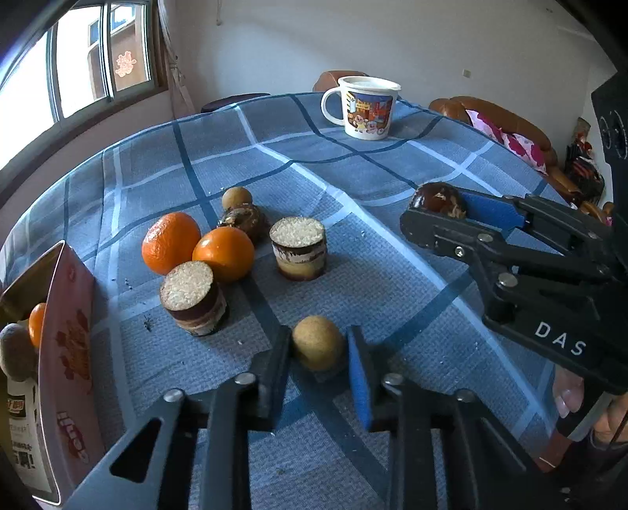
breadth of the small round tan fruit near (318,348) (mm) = 22
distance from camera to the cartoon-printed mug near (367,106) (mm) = 285
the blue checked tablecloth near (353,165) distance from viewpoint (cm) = 26.4
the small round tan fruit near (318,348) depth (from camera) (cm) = 10.3
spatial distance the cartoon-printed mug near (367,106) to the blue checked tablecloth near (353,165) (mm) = 119
